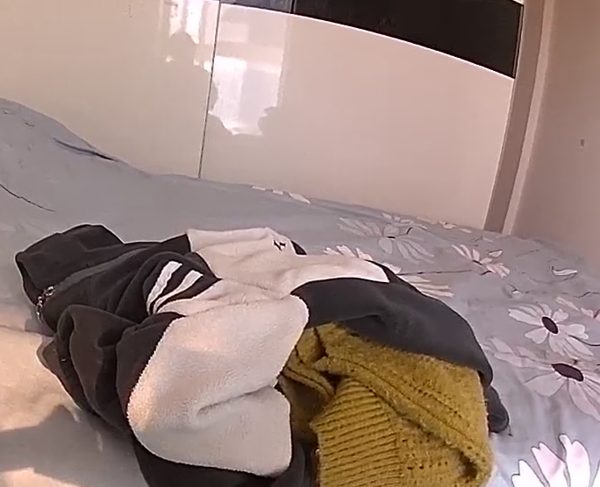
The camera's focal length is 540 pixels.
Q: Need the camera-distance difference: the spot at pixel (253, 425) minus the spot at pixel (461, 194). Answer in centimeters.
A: approximately -149.6 cm
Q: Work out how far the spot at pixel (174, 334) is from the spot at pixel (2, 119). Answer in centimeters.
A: approximately 98.8 cm
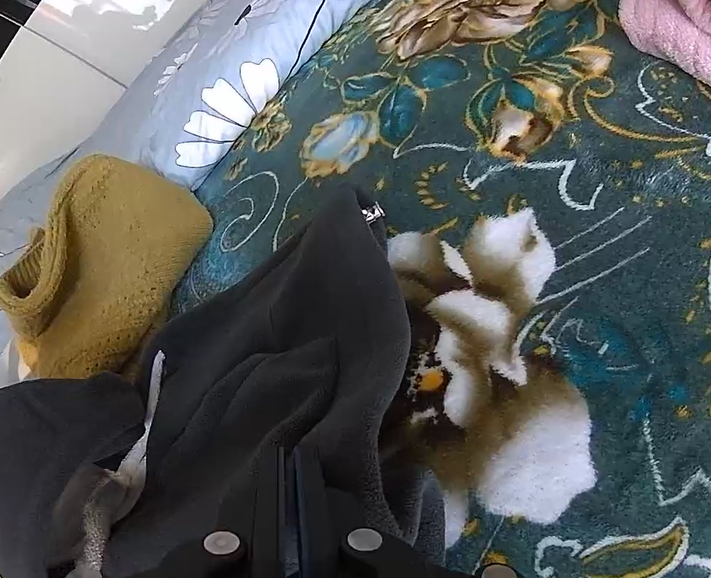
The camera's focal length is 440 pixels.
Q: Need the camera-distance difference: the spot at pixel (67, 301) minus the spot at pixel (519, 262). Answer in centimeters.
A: approximately 17.5 cm
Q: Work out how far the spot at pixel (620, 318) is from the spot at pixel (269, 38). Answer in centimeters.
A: approximately 40.4 cm
